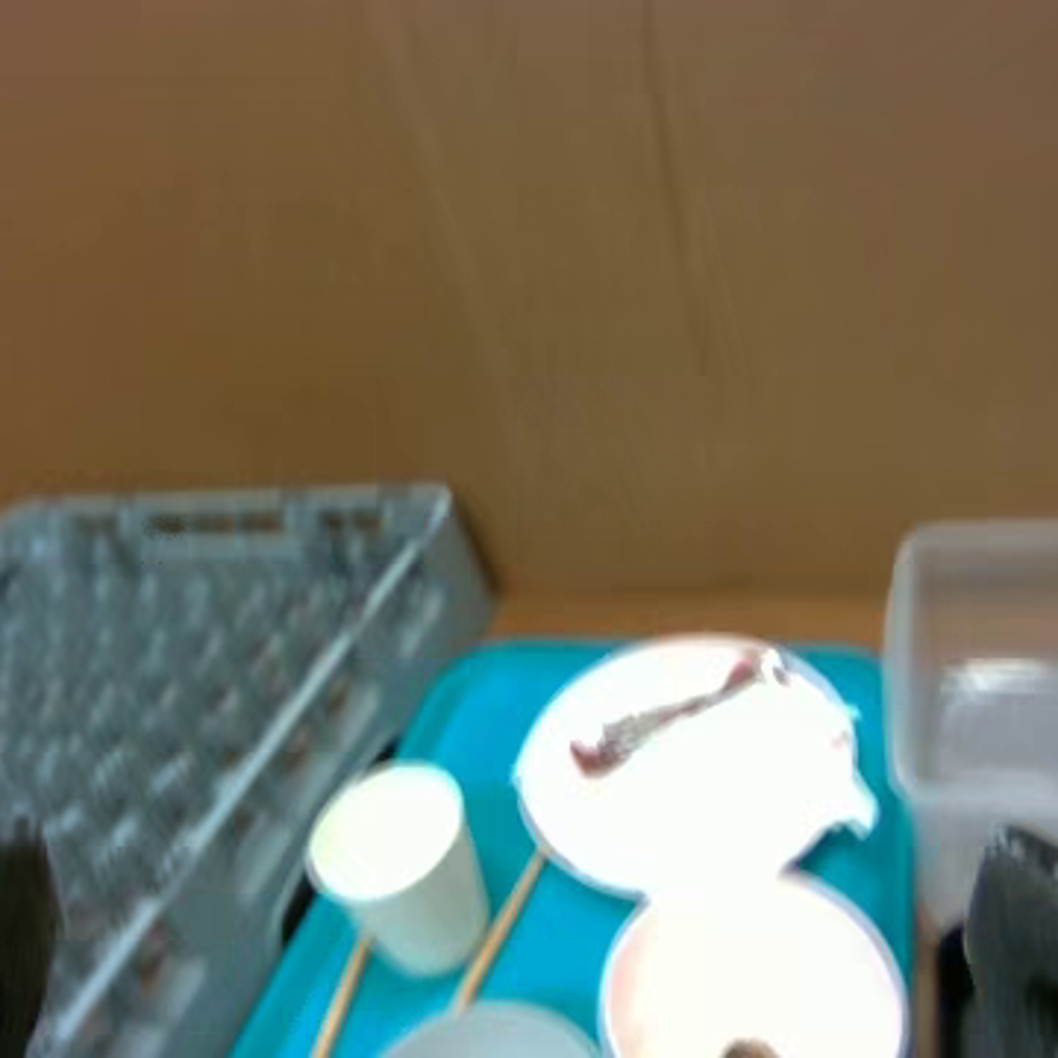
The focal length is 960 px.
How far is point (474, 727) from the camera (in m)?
0.628
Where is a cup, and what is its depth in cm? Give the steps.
Pixel: (389, 839)
Edges: (370, 775), (420, 975)
Apparent size = sqrt((420 - 370)**2 + (975 - 775)**2) = 206 px
True size ~ 10.0 cm
Depth = focal length * true size / apparent size = 960 * 10.0 / 206 = 46.6 cm
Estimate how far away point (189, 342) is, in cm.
73.4
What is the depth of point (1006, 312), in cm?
50.9
